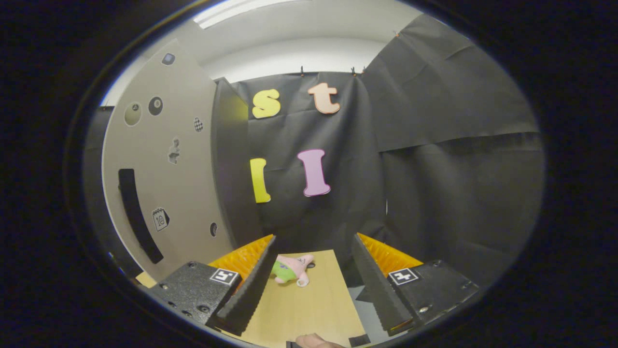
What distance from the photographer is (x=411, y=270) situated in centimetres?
6.5

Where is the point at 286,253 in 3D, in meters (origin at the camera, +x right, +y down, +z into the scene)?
(-0.199, 0.639, 0.984)

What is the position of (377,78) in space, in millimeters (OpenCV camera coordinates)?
(390, -677, 698)

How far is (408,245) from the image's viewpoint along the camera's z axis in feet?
2.18

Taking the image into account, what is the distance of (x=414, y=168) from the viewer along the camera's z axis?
0.63 meters

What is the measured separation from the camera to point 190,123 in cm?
28.9

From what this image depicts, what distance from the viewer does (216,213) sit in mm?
384

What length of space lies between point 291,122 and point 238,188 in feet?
2.01

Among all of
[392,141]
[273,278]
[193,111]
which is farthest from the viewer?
[392,141]

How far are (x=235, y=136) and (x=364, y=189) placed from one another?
2.610 ft

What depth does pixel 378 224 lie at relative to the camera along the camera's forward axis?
3.098ft

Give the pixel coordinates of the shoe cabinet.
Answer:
(163, 159)

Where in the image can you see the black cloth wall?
[435, 169]

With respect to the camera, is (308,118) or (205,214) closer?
(205,214)

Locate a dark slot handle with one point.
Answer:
(138, 215)

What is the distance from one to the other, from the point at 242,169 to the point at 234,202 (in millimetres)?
176

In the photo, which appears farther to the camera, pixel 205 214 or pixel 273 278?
pixel 273 278

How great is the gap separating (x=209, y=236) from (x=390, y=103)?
3.353 ft

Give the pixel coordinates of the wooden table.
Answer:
[309, 309]

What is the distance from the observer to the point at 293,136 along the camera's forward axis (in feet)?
3.09

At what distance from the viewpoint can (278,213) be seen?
3.175ft
